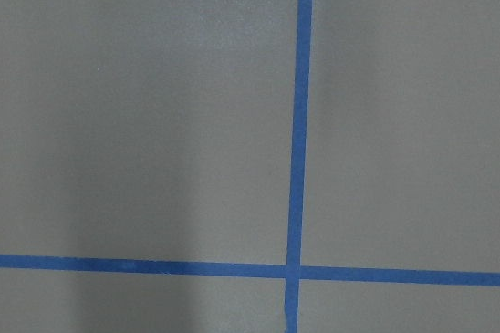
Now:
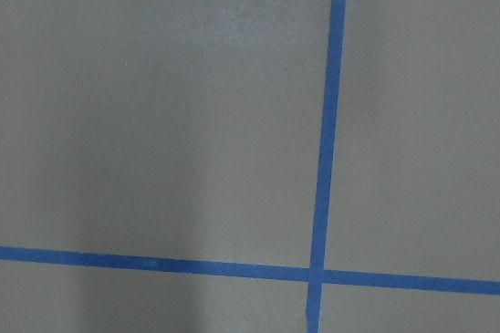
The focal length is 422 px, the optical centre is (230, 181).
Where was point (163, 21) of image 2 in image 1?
[133, 26]
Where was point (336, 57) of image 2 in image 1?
[305, 56]
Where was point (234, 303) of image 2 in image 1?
[214, 302]
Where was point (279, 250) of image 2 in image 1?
[256, 248]
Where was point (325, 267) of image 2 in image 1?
[301, 264]
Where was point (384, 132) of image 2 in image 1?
[355, 128]
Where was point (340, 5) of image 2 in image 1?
[307, 4]
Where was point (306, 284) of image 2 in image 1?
[283, 280]
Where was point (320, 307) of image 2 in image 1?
[299, 303]
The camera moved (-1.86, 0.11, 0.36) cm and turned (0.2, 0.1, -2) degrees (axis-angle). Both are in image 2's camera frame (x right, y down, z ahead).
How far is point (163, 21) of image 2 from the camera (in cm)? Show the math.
Match in image 1: (133, 26)
Lens distortion: small
Corrected for the turn = (133, 26) rotated by (-0.2, -0.1, 2) degrees = (138, 24)
Shift in x = 138 - 163 = -25 px
Pixels from centre = 138 - 230 = -92 px
Depth = (focal length * move right - pixels from centre * move ahead) / shift = (422 * (-1.86) - (-92) * 0.36) / (-25) = (-784.92 - (-33.12)) / (-25) = -751.8 / (-25) = 30.1 cm
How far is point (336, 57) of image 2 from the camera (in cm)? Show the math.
Match in image 1: (305, 56)
Lens distortion: small
Corrected for the turn = (305, 56) rotated by (-0.2, -0.1, 2) degrees = (308, 60)
Shift in x = 308 - 336 = -28 px
Pixels from centre = 308 - 230 = 78 px
Depth = (focal length * move right - pixels from centre * move ahead) / shift = (422 * (-1.86) - 78 * 0.36) / (-28) = (-784.92 - 28.08) / (-28) = -813 / (-28) = 29.0 cm
